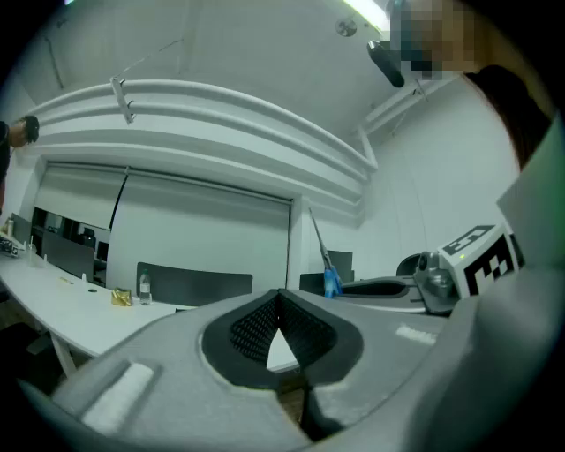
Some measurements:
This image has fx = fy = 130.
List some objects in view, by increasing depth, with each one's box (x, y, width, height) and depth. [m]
gray desk divider: [136, 262, 116, 44]; 0.705 m
white roller blind: [107, 175, 183, 115]; 1.006 m
gray desk divider: [328, 251, 26, 32]; 1.203 m

